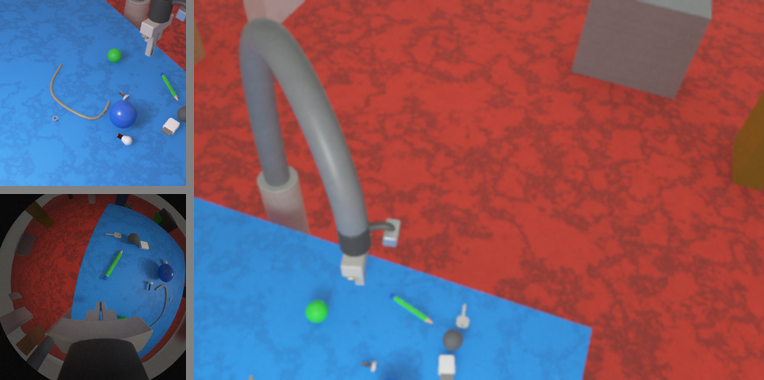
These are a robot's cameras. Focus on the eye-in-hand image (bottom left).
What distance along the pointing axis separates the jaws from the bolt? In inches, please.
0.8 in.

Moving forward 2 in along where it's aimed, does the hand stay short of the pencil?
No.

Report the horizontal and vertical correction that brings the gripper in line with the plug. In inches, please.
Right: 5.8 in; up: 7.1 in.

